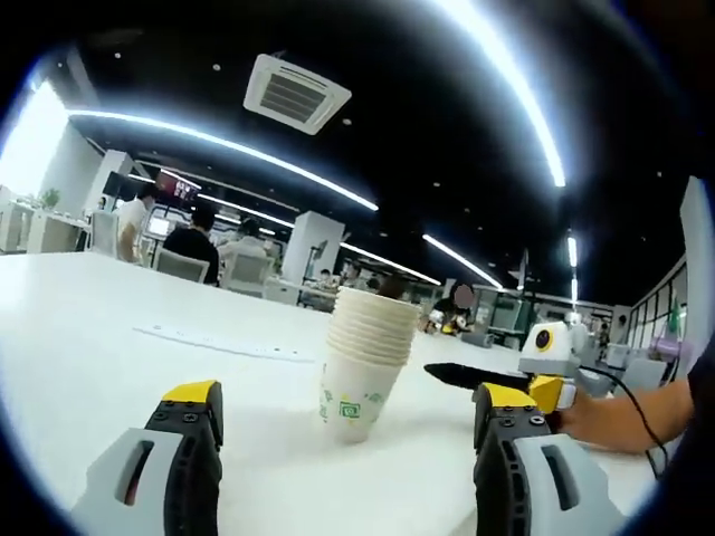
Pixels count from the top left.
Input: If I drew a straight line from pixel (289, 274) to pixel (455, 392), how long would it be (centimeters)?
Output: about 542.1 cm
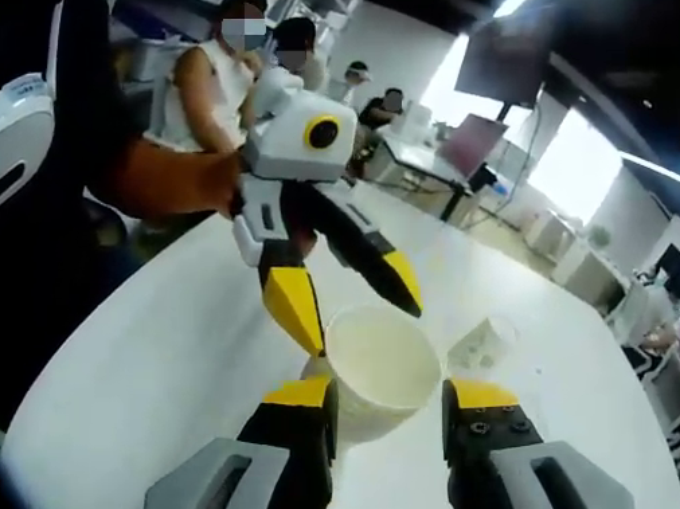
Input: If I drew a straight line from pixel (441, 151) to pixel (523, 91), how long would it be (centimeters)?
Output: about 50.7 cm
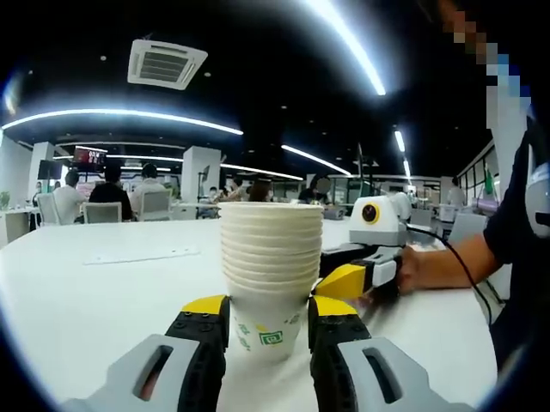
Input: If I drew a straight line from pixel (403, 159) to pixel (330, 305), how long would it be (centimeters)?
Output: about 628.0 cm
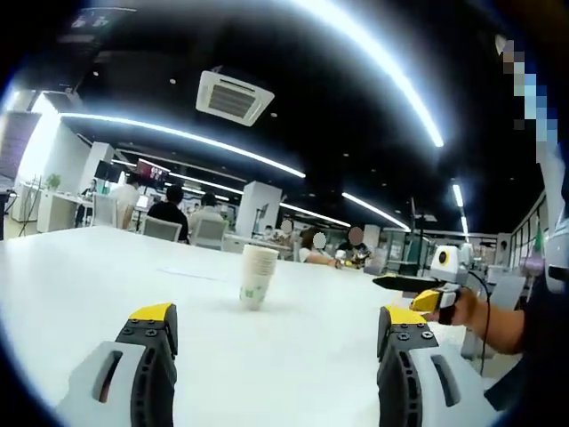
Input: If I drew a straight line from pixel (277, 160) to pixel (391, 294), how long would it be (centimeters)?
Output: about 391.6 cm
